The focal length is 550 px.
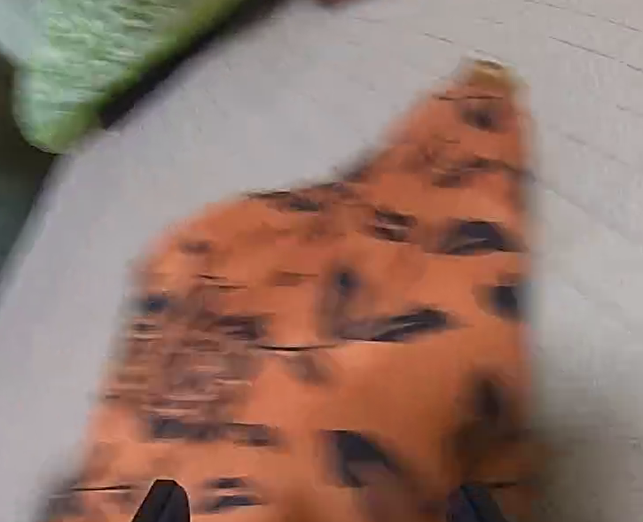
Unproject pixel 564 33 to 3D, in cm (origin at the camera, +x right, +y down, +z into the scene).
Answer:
(16.1, -15.8, 31.9)

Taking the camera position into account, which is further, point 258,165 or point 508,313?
point 258,165

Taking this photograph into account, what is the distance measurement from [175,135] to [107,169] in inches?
5.25

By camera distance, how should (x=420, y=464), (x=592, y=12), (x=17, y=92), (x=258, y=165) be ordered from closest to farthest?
(x=420, y=464) → (x=592, y=12) → (x=258, y=165) → (x=17, y=92)

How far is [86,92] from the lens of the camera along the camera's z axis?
27.07 inches

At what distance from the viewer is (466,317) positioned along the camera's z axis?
0.570ft

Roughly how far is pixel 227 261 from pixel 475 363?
14.8cm

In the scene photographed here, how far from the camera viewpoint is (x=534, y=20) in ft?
1.14

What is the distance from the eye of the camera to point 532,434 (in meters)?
0.18

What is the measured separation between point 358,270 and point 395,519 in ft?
0.32

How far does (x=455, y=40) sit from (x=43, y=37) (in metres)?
0.57

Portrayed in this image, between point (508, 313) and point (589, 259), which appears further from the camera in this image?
point (589, 259)

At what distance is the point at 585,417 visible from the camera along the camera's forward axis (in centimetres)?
17.6

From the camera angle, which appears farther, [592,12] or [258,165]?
[258,165]

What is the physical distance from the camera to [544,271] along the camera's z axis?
0.23m

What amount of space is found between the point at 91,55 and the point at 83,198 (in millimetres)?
192

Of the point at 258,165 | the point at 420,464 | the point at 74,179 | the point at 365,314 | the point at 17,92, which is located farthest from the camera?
the point at 17,92

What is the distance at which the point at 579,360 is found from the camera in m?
0.19

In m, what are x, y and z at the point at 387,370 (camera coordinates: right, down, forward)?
(0.021, 0.035, 0.175)

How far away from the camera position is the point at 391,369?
0.17 meters

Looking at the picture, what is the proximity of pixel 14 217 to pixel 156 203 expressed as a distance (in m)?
0.90

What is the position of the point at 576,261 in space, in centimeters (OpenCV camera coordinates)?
(11.0, -0.2, 21.9)

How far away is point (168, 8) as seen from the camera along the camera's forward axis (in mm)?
569
